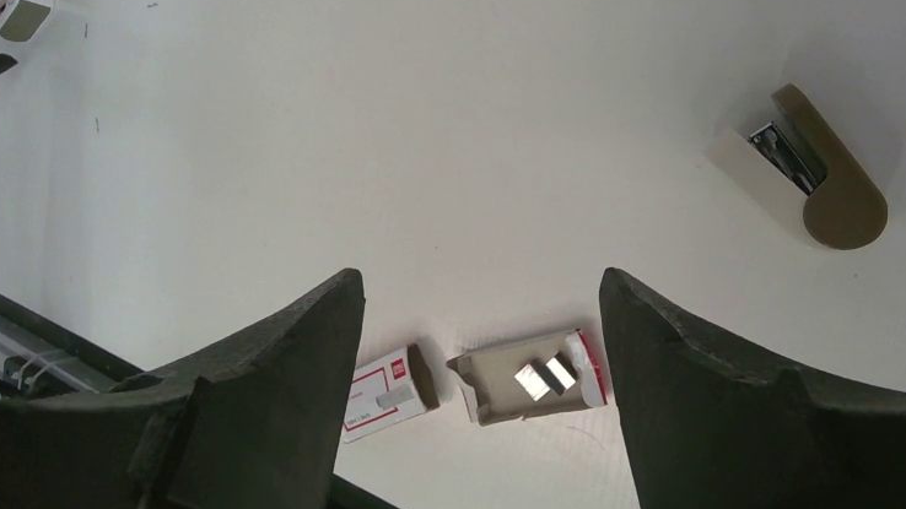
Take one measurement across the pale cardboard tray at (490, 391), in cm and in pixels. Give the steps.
True size ~ 4.2 cm
Edge pixels: (523, 337), (536, 416)
Size in pixels = sqrt((536 - 523)**2 + (416 - 337)**2) = 80 px
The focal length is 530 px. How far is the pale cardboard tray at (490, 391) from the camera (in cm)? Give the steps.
Distance = focal length * true size / size in pixels = 530 * 4.2 / 80 = 27.8 cm
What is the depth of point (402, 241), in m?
0.311
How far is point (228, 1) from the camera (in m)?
0.378
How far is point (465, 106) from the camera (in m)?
0.289
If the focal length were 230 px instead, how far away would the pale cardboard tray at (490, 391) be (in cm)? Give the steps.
Distance = focal length * true size / size in pixels = 230 * 4.2 / 80 = 12.1 cm
